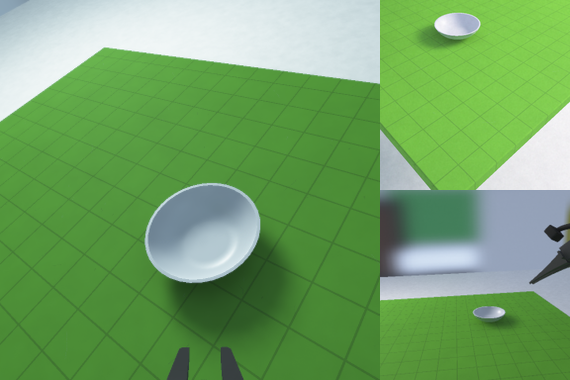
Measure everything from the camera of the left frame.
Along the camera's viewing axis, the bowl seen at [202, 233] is 33.4 cm out.
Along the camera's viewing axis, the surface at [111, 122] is 52.8 cm out.
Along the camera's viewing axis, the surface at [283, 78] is 48.5 cm out.
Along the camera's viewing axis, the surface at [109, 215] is 39.2 cm out.
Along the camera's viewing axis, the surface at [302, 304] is 26.5 cm out.
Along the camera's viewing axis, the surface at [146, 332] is 28.5 cm out.
